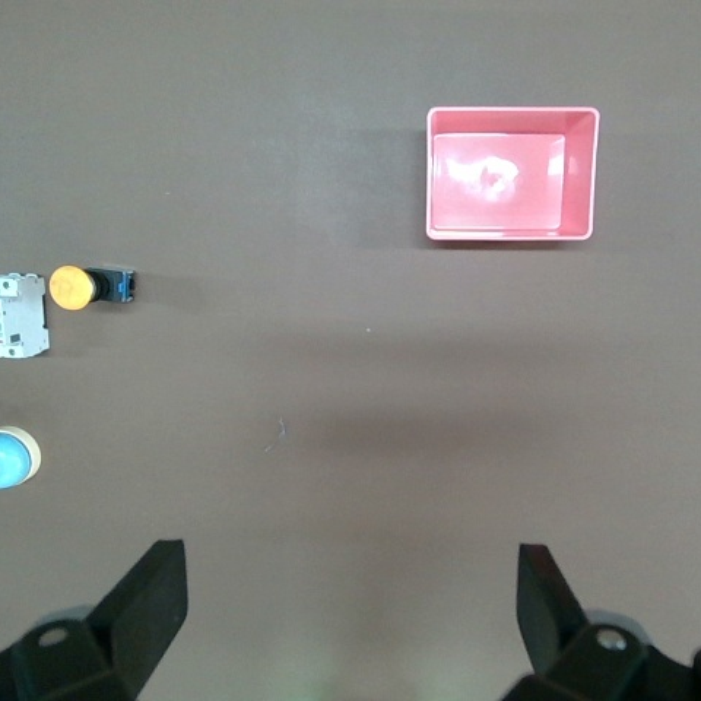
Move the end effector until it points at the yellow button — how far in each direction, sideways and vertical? Left 270 mm, then up 81 mm.
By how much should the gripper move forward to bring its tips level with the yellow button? 343 mm.
